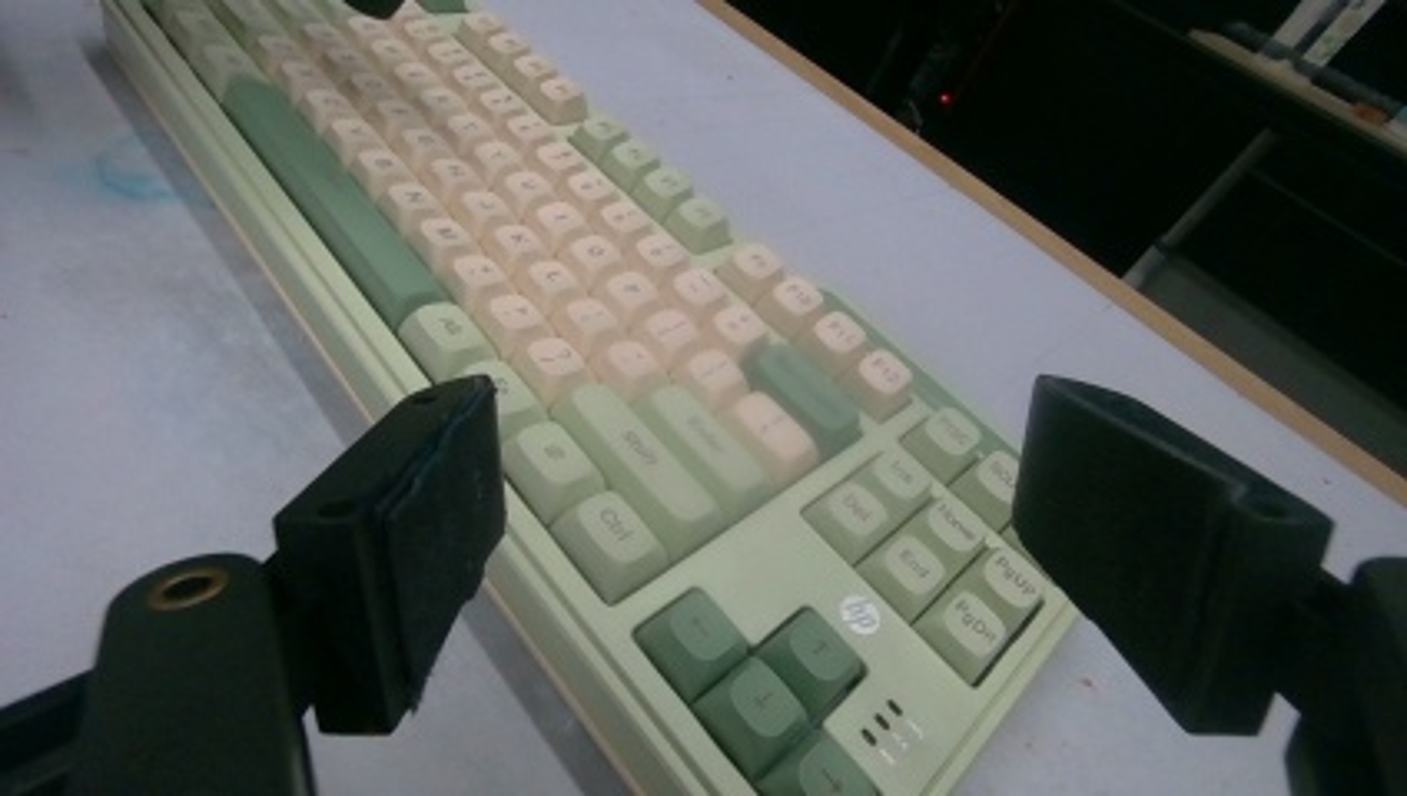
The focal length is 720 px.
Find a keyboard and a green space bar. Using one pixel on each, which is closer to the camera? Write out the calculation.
Keyboard: pixel (788, 615), depth ≈ 16.5 cm
Green space bar: pixel (393, 276), depth ≈ 19.2 cm
Comparison: 16.5 < 19.2
Answer: keyboard
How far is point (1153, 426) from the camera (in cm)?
8.1
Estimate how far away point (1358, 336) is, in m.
1.29
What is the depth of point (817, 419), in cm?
20.0
